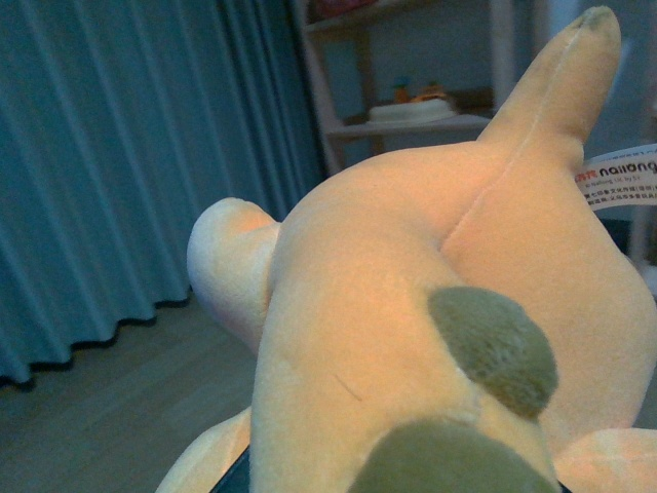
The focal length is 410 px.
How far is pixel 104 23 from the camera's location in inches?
41.89

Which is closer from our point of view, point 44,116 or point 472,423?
point 472,423

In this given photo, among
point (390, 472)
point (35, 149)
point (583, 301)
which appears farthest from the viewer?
point (35, 149)

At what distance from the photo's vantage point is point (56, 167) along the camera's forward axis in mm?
1076

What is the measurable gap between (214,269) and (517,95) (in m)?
0.12

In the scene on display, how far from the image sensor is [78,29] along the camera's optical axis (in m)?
1.03

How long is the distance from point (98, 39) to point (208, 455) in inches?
50.05

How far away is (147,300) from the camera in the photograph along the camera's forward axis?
4.051 feet

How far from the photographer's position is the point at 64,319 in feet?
3.83

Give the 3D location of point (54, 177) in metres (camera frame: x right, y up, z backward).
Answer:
(-0.724, 0.196, -1.071)

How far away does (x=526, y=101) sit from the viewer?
0.476 feet

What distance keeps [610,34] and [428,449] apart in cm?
15.9

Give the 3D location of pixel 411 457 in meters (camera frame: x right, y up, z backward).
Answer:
(0.014, -0.035, -0.068)

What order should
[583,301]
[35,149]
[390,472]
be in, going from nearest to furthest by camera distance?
[390,472], [583,301], [35,149]

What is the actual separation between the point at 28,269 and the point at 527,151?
1279mm

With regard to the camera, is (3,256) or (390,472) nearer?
(390,472)

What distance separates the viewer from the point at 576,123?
0.470ft

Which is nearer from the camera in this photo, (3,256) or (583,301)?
(583,301)

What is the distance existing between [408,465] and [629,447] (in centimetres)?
8.0

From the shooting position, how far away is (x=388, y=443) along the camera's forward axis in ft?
0.23

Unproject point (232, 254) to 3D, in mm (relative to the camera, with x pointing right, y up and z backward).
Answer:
(-30, -1, -129)

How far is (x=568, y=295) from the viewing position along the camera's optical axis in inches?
4.58

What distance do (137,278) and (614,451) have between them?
1274 mm
